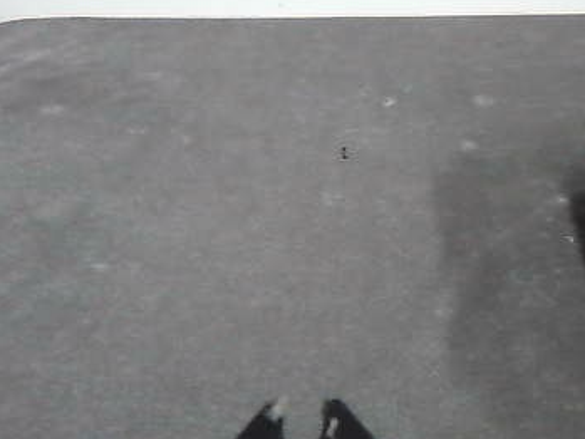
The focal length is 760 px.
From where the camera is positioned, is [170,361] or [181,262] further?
[181,262]

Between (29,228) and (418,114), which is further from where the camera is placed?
(418,114)

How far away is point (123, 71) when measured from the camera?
0.606 meters

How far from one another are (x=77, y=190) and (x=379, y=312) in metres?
0.202

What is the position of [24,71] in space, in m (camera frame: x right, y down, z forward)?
(-0.214, -0.118, 0.617)

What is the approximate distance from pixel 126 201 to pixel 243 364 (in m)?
0.155

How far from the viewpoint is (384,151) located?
0.466 metres

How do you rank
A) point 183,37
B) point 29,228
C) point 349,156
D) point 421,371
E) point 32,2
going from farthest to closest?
point 32,2
point 183,37
point 349,156
point 29,228
point 421,371

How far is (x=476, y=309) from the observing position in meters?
0.331

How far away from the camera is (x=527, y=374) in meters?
0.295

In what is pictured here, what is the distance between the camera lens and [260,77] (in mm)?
581

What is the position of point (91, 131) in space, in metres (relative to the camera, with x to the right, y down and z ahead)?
(-0.133, -0.058, 0.508)

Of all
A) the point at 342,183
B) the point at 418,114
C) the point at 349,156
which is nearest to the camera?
the point at 342,183

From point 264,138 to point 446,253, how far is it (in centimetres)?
16.8

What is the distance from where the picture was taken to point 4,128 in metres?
0.520

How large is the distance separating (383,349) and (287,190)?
5.62 inches

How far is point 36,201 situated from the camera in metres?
0.429

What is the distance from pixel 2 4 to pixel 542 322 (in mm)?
608

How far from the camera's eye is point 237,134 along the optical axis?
493 millimetres

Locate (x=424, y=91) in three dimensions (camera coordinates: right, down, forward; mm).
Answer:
(94, -91, 544)

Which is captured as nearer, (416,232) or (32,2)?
(416,232)

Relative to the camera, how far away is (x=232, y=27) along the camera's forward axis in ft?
2.267

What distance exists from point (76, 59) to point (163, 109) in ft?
0.479
